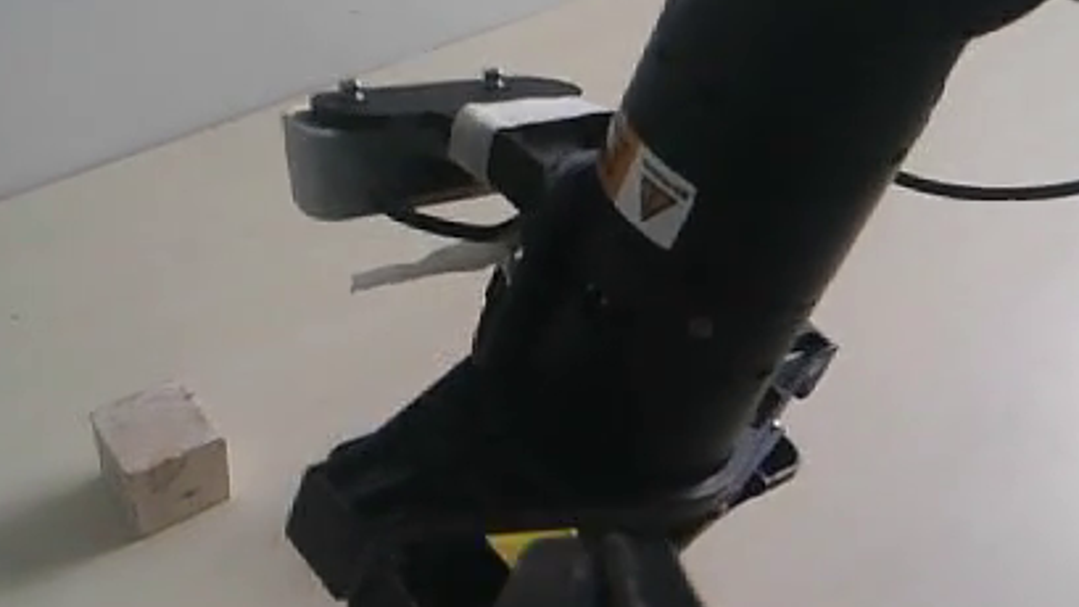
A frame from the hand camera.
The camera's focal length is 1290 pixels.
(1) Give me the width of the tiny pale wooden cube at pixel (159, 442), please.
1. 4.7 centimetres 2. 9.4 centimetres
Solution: 1. 4.7 centimetres
